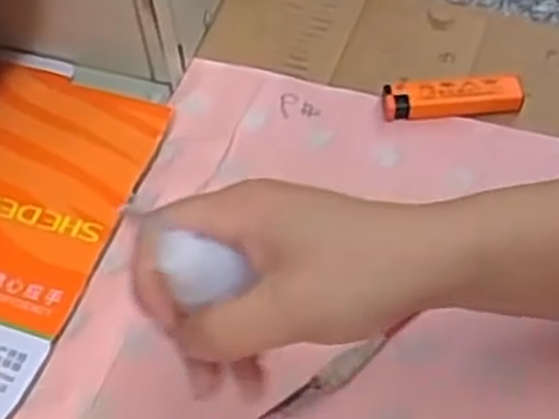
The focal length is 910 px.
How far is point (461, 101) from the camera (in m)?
0.54
